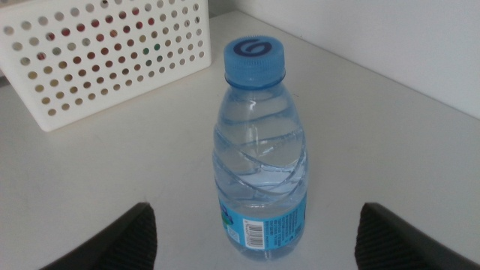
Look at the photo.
1. Report x, y, z in inches for the bottle, relative to the camera, with axes x forward, y left, z up.
(7.8, -0.5, -0.6)
